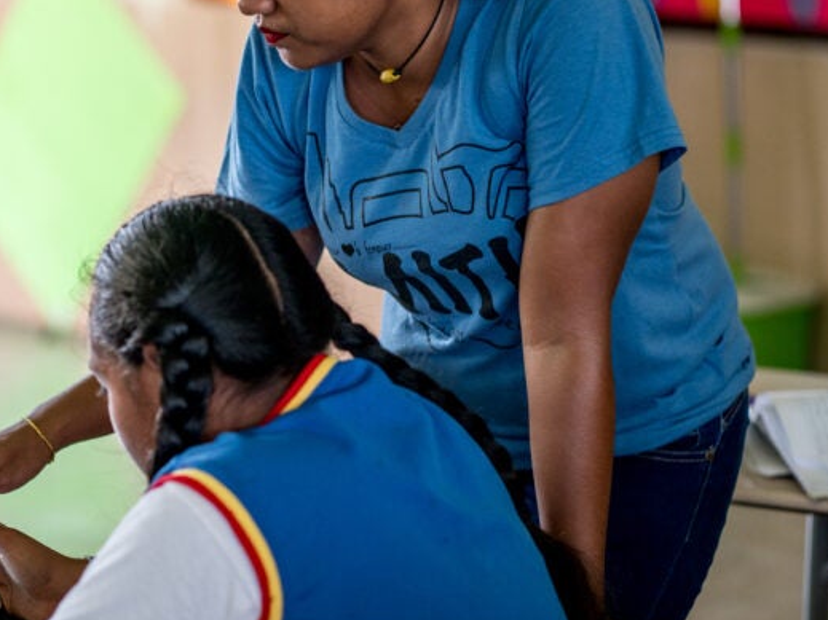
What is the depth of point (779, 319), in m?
4.19
